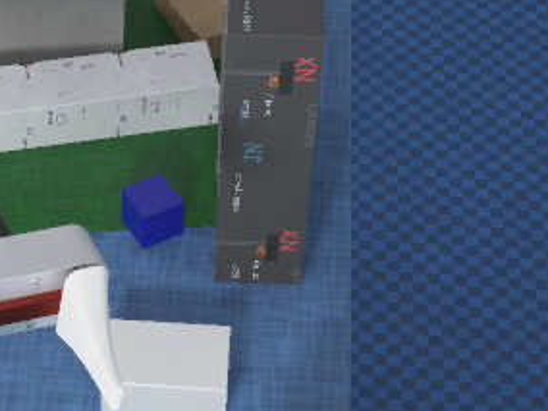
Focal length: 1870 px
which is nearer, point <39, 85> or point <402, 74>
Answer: point <39, 85>
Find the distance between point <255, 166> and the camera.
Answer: ~113.0 cm
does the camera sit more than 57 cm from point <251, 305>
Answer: yes
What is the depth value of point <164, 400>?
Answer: ~112.2 cm
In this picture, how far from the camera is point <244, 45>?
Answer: ~105.8 cm
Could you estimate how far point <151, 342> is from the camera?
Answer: ~113.4 cm
